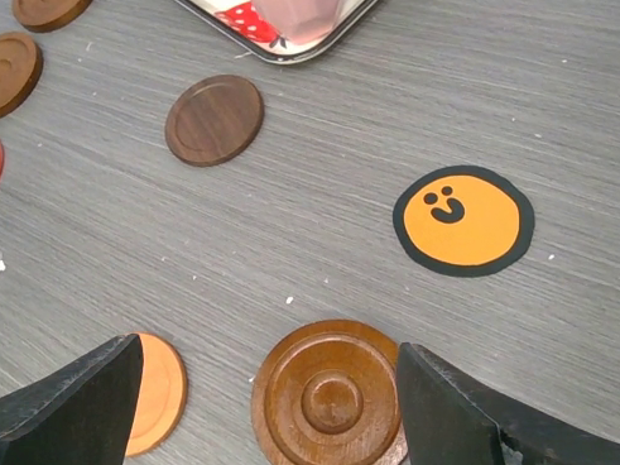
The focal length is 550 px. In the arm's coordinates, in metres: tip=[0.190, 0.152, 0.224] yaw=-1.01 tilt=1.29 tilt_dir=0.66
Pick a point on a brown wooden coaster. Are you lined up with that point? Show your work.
Brown wooden coaster: at (328, 430)
Spot straight below the gripper: (377, 442)
Error right in the picture ≈ -0.031 m
Error up in the picture ≈ 0.009 m
Picture right, in the arm's axes = (cos(yaw), sin(yaw)) = (cos(-1.01), sin(-1.01)) = (0.532, -0.847)
Picture up, in the arm's axes = (-sin(yaw), cos(yaw)) = (0.847, 0.532)
Move = error right · picture right + error up · picture up = -0.031 · (0.532, -0.847) + 0.009 · (0.847, 0.532) = (-0.009, 0.031) m
Goal = tip + move = (0.190, 0.152) + (-0.009, 0.031) = (0.181, 0.183) m
Distance to move = √((-0.009)² + 0.031²) = 0.032 m
Lined up (within 0.02 m)? 0.032 ≥ 0.02, so no
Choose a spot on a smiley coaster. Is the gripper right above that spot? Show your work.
Smiley coaster: at (462, 211)
Spot straight below the gripper: (377, 442)
Error right in the picture ≈ 0.067 m
Error up in the picture ≈ 0.149 m
Picture right, in the arm's axes = (cos(yaw), sin(yaw)) = (cos(-1.01), sin(-1.01)) = (0.532, -0.847)
Picture up, in the arm's axes = (-sin(yaw), cos(yaw)) = (0.847, 0.532)
Move = error right · picture right + error up · picture up = 0.067 · (0.532, -0.847) + 0.149 · (0.847, 0.532) = (0.162, 0.023) m
Goal = tip + move = (0.190, 0.152) + (0.162, 0.023) = (0.352, 0.175) m
Distance to move = √(0.162² + 0.023²) = 0.164 m
Lined up (within 0.02 m)? 0.164 ≥ 0.02, so no
